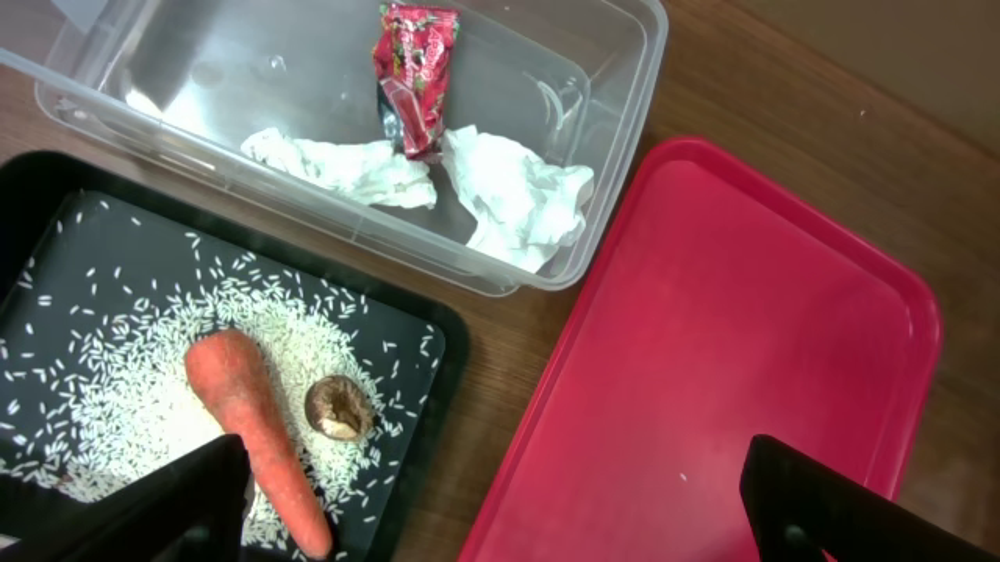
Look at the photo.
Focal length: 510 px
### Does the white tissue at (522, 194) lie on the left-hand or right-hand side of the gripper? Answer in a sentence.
The lateral correction needed for the white tissue at (522, 194) is to the right.

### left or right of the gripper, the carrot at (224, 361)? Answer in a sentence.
For alignment with the carrot at (224, 361), the direction of travel is left.

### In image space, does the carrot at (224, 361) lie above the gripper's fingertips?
Yes.

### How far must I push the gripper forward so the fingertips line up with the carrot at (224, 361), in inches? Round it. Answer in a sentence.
The approach-axis offset between the TCP and the carrot at (224, 361) is 6in.

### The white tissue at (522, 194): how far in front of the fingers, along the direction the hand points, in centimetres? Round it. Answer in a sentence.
The forward distance from the fingertips along the tool axis to the white tissue at (522, 194) is 23cm.

